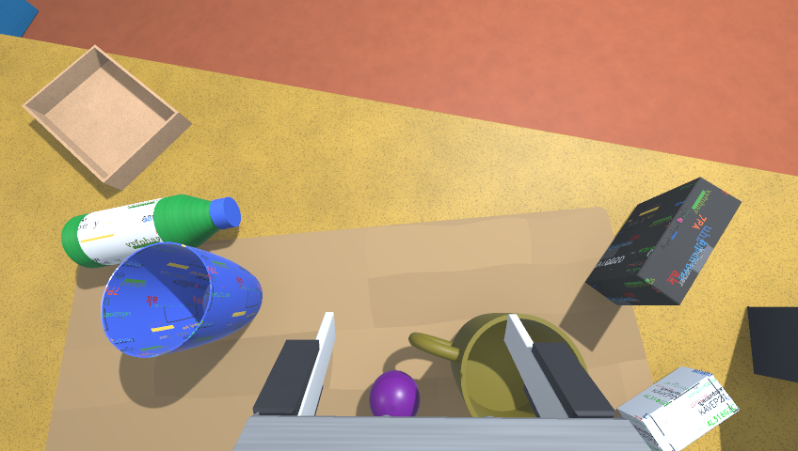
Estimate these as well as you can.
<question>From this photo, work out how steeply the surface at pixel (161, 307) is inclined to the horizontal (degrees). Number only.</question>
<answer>85</answer>
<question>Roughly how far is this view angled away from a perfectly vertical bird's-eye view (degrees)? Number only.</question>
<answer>15</answer>
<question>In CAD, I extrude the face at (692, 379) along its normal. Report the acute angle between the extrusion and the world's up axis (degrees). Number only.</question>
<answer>90</answer>
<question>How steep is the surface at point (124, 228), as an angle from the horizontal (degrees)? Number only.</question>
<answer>13</answer>
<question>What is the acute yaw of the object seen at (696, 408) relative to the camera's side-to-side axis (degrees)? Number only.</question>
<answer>29</answer>
